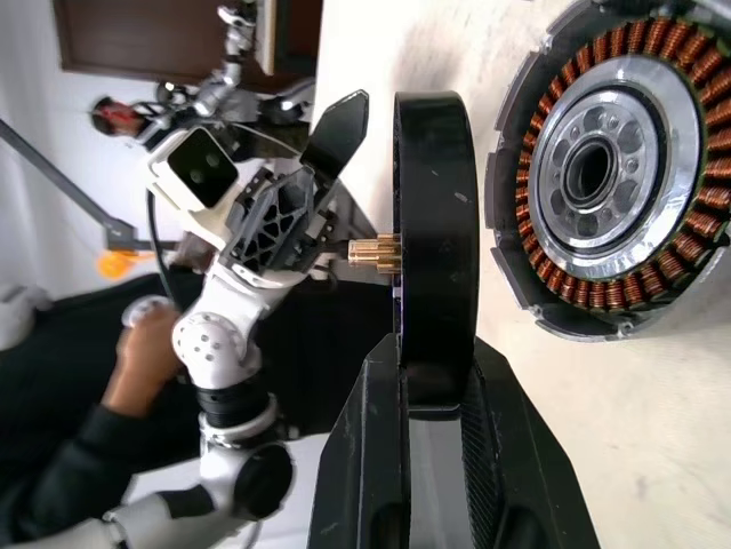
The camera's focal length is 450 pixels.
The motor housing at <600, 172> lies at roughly 5.3 in from the camera.
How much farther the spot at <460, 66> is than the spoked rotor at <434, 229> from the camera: 7.3 in.
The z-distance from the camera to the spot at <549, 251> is 5.8 in.
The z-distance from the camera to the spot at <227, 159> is 11.2 in.
